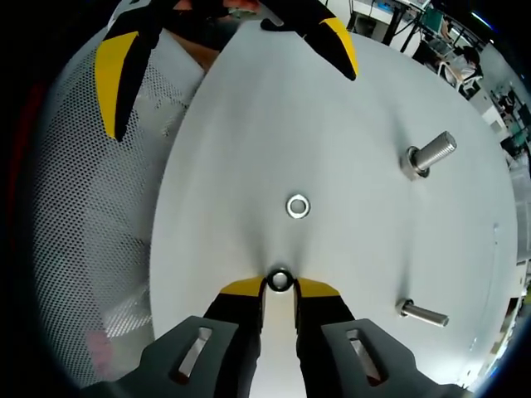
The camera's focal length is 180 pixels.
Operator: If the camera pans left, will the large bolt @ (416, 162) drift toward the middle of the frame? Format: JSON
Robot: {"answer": "no"}
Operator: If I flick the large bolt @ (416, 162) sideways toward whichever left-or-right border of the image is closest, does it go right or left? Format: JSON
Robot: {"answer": "right"}
